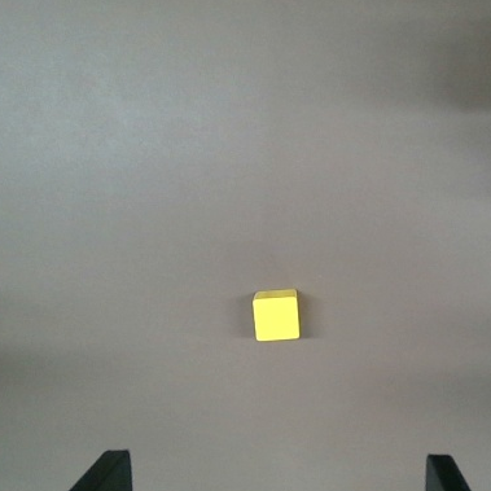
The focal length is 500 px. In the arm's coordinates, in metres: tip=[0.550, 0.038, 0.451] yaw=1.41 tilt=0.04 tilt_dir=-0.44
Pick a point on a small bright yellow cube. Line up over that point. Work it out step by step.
Small bright yellow cube: pixel (275, 307)
Going straight down, the gripper lands at: (308, 275)
Error right in the picture ≈ -0.035 m
Error up in the picture ≈ -0.027 m
Picture right, in the arm's axes = (cos(yaw), sin(yaw)) = (cos(1.41), sin(1.41)) = (0.160, 0.987)
Picture up, in the arm's axes = (-sin(yaw), cos(yaw)) = (-0.987, 0.160)
Move = error right × picture right + error up × picture up = -0.035 × (0.160, 0.987) + (-0.027) × (-0.987, 0.160) = (0.021, -0.039) m
Target = tip + move = (0.550, 0.038) + (0.021, -0.039) = (0.571, -0.001) m
Length of the move = √(0.021² + (-0.039)²) = 0.044 m
Lined up before moving (within 0.02 m)? 0.044 ≥ 0.02, so no
